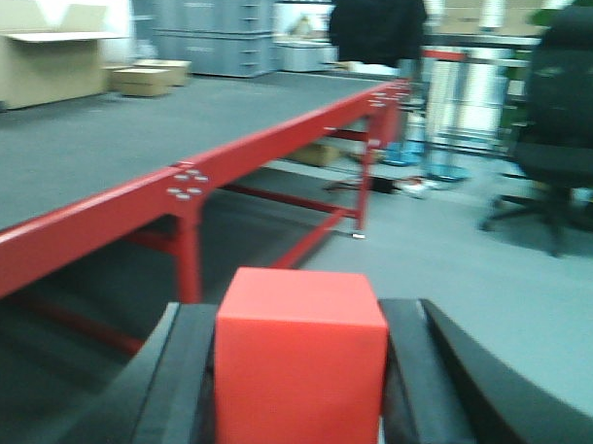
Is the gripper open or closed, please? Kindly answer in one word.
Closed
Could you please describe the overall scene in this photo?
The view shows an indoor workspace with a grey floor, where a bright red object is held between dark gripper fingers in the foreground. A long table with a red frame and a dark top runs along the left side, with cardboard boxes and grey-blue bins on or behind it. A black office chair stands on the right, and the background is slightly blurred.
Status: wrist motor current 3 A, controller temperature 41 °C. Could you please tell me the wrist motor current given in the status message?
It is 3 A.
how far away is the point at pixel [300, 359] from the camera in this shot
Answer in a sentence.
Its depth is about 10 cm.
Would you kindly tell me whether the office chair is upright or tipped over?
The office chair is upright.
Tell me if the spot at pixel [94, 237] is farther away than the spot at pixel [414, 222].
nope
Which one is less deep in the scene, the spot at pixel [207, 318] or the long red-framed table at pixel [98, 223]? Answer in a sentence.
The closer one is the spot at pixel [207, 318].
